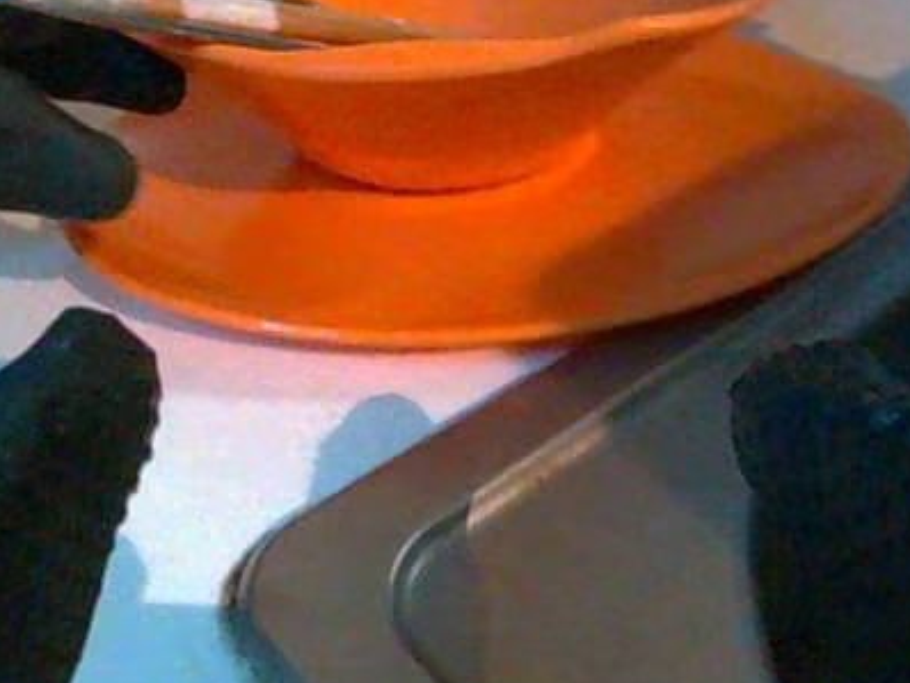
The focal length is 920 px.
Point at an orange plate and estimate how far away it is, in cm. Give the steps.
Location: (751, 161)
Endpoints: (69, 232), (908, 169)
Size in pixels = √((908 − 69)² + (232 − 169)²) = 841 px
Actual size ≈ 20.7 cm
Depth = focal length × actual size / size in pixels = 920 × 20.7 / 841 = 22.6 cm
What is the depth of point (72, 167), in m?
0.18
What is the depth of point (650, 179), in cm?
24.6
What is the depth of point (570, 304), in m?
0.20
